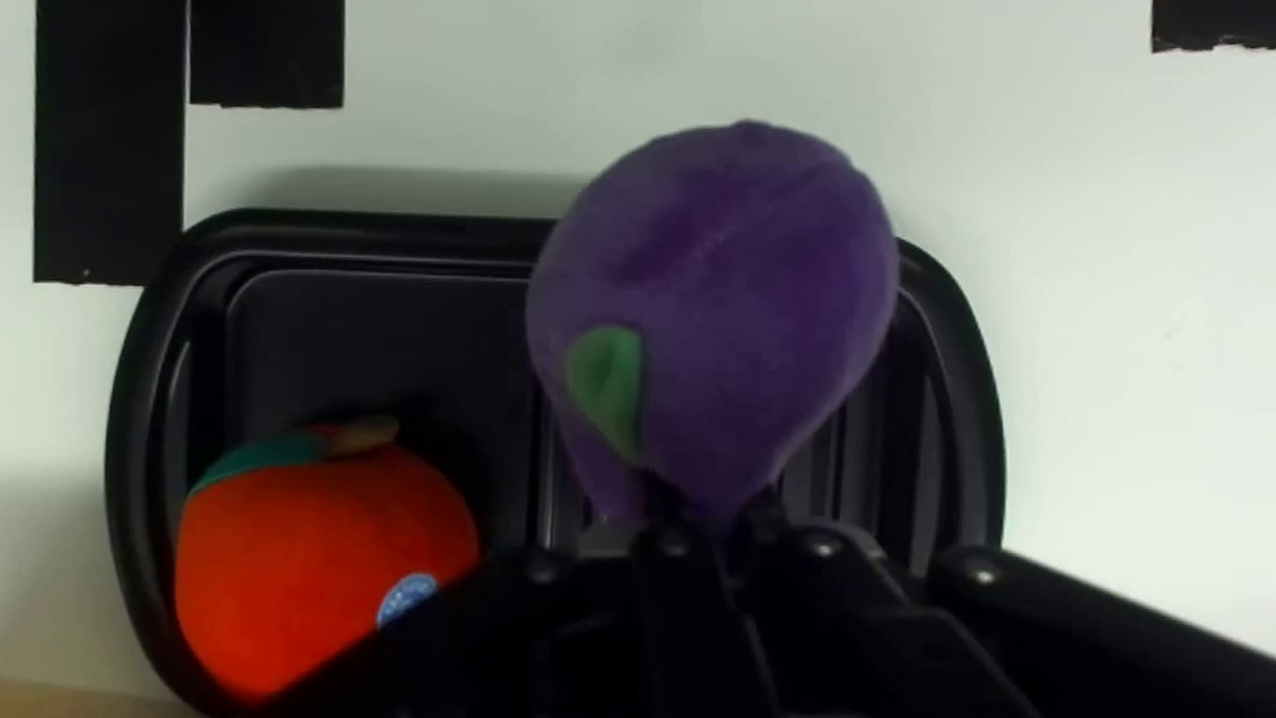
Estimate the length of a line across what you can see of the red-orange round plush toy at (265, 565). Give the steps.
Physical size: about 7.8 cm
Opposite edges: (178, 621), (426, 462)
Size in the image = sqrt((426 - 178)^2 + (621 - 462)^2) = 295 px
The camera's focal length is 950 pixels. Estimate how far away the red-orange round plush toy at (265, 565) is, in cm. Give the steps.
Depth = focal length * physical size / size in the image = 950 * 7.8 / 295 = 25.1 cm
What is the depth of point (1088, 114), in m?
0.283
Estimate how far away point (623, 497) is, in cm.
15.3
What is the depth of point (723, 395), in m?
0.139
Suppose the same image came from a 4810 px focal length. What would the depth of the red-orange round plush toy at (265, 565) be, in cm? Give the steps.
Depth = focal length * physical size / size in the image = 4810 * 7.8 / 295 = 127.2 cm
